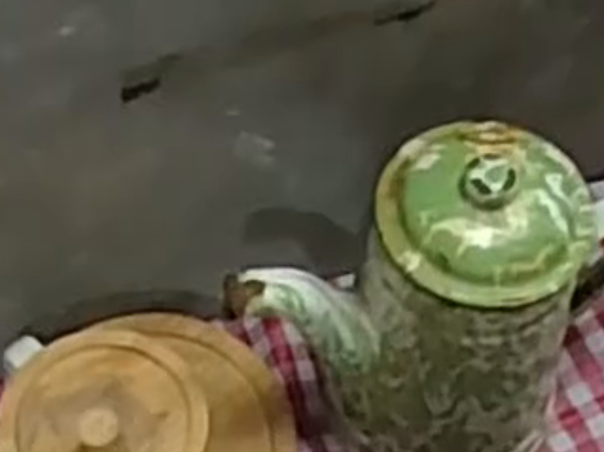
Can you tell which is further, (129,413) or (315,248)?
(315,248)

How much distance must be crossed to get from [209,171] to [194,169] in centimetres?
1.0

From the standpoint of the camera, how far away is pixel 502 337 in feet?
1.86

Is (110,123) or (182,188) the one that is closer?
(110,123)

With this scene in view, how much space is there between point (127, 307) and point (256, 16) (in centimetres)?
21.6

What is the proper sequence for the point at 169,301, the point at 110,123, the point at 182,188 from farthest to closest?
1. the point at 169,301
2. the point at 182,188
3. the point at 110,123

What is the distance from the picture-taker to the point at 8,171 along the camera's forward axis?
558mm

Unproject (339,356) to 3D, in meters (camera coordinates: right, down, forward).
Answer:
(0.018, 0.062, 0.599)

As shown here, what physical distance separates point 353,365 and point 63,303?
165 mm

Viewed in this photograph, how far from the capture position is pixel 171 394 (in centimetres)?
60.2

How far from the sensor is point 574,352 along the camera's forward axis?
720 millimetres

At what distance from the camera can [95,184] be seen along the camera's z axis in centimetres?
59.2

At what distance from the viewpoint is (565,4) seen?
610 mm

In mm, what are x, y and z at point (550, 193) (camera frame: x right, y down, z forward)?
(108, -14, 549)

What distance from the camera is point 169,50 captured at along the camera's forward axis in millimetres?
536

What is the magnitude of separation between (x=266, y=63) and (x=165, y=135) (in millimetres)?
58

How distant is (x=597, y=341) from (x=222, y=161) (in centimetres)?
25.2

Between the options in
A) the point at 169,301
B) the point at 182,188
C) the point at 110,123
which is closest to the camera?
the point at 110,123

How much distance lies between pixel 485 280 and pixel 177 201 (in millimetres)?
169

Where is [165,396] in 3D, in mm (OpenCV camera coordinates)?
(-66, 82, 601)

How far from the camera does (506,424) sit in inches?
25.18

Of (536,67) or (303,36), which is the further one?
(536,67)

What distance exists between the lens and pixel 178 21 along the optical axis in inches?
20.54
